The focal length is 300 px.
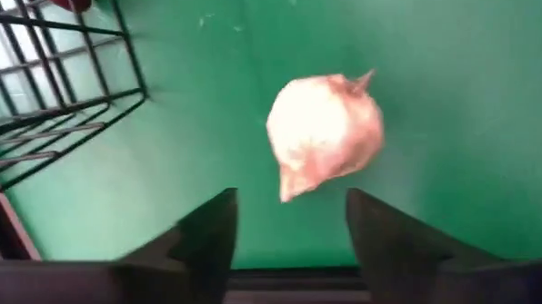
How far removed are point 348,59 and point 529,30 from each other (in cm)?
6.8

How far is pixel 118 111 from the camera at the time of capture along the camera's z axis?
0.560 feet

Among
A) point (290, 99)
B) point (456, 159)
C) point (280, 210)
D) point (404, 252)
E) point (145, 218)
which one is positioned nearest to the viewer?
point (404, 252)

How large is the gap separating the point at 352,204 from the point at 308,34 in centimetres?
7.9

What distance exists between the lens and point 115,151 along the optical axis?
0.594 feet

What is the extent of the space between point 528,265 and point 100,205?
0.222 m

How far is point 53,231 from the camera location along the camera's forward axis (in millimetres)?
221

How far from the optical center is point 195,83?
15.4cm

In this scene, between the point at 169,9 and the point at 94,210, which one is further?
the point at 94,210

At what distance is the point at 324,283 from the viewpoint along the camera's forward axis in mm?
170

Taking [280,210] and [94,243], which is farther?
[94,243]

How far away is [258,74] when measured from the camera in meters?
0.144

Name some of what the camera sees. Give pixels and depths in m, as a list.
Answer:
- white garlic bulb [326,135]: 0.102 m

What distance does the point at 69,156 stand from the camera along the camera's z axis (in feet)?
0.630

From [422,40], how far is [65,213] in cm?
24.8

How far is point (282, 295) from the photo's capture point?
177mm

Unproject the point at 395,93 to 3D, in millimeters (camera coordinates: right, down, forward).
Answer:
(56, -27, 133)

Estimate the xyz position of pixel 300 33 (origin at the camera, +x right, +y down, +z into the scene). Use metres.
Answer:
(0.013, -0.054, 0.134)
